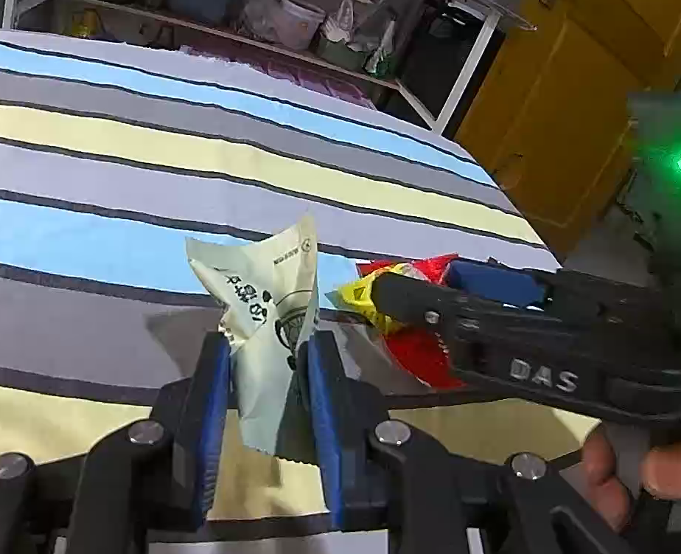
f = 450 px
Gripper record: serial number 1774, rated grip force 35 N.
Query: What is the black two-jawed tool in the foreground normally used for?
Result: It is used for grasping and picking up objects.
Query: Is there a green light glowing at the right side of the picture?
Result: Yes, there is.
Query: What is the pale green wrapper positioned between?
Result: The pale green wrapper is between the two blue-lined jaws of the gripper in the foreground.
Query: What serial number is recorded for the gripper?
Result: Serial number 1774
Query: Determine the distance from the pale green crumpled paper wrapper at x=270, y=310 to the point at x=119, y=52.
Result: 35.3 cm
Query: What's the camera's distance to the striped cloth-covered table at x=16, y=191?
Result: 18.3 cm
Query: Depth reading at the point at x=548, y=81?
Result: 108.1 cm
Query: how far away is the pale green crumpled paper wrapper at x=270, y=310 from the camera in this shot
Result: 12.9 cm
